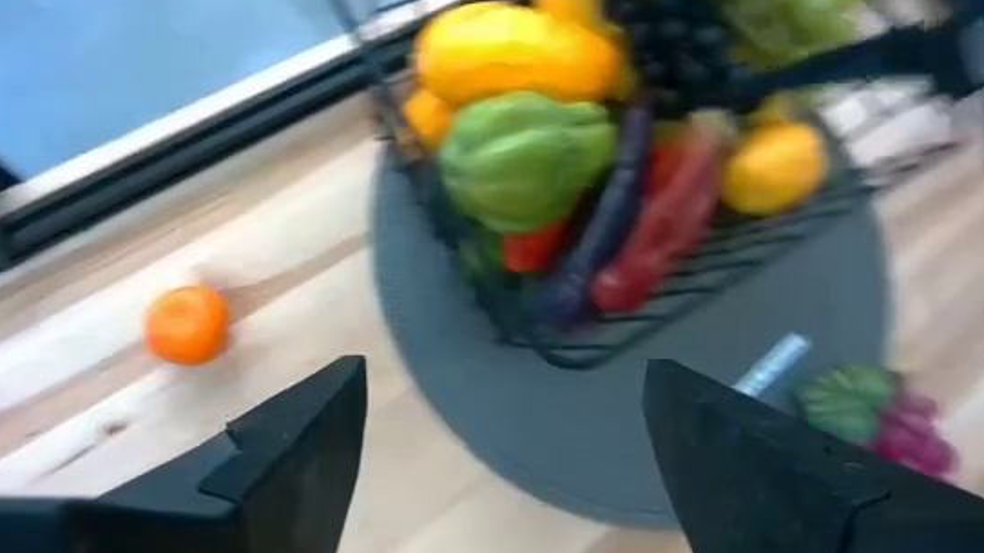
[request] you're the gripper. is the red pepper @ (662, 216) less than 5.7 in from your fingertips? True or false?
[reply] False
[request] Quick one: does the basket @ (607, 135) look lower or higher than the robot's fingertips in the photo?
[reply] The basket @ (607, 135) is higher in the photo.
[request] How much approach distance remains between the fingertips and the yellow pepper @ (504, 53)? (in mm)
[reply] About 229 mm, forward only.
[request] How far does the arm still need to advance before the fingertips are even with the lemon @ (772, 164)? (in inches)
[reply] 9.7 in.
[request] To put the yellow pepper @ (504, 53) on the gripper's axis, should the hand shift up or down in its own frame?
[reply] You'd move up.
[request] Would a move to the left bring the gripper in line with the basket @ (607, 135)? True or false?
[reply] False
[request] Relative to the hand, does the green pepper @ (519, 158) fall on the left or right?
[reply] That's right.
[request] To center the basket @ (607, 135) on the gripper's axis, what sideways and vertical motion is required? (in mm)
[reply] You'd move 65 mm right and 24 mm up.
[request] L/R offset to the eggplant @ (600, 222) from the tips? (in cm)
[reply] About 5.8 cm right.
